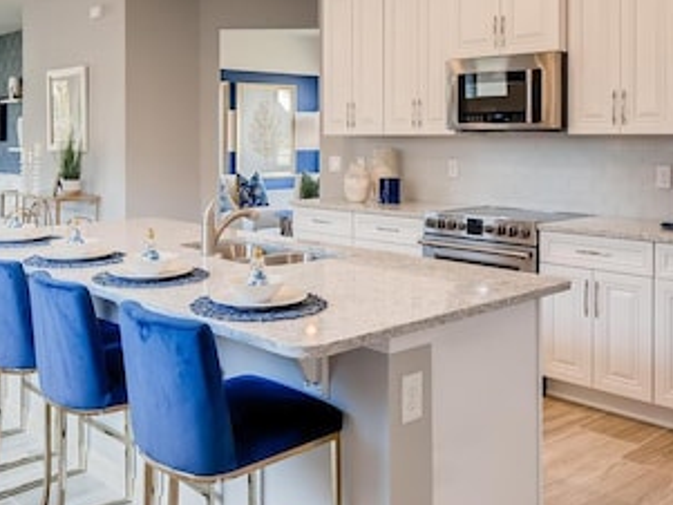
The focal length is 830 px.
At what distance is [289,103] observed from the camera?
1174 centimetres

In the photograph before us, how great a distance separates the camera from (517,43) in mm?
4320

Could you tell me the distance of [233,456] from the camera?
1.90m

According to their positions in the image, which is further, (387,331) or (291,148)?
(291,148)

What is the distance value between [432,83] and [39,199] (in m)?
4.02

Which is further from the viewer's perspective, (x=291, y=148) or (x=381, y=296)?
(x=291, y=148)

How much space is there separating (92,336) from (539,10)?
2983 millimetres

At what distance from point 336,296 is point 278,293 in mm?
224

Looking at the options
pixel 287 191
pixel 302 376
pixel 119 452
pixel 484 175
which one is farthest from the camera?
pixel 287 191

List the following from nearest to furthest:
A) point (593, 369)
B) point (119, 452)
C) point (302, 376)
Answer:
point (302, 376) < point (119, 452) < point (593, 369)

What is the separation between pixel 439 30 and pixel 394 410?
3.25 meters

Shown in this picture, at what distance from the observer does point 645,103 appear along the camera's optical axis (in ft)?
12.8

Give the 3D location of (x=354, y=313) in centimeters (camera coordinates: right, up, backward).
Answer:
(4, -15, -208)

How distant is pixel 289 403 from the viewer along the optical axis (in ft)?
7.06

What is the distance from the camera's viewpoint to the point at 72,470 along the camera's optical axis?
333cm

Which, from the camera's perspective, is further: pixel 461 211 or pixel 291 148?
pixel 291 148

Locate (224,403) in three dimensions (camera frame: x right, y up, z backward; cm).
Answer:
(-25, -34, -187)

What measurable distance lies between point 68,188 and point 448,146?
3.51 meters

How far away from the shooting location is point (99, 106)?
6.93m

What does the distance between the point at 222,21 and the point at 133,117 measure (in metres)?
1.15

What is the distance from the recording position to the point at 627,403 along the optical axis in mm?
3978

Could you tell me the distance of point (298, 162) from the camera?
11.9 m

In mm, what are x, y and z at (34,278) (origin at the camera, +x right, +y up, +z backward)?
(-860, -72, -2364)
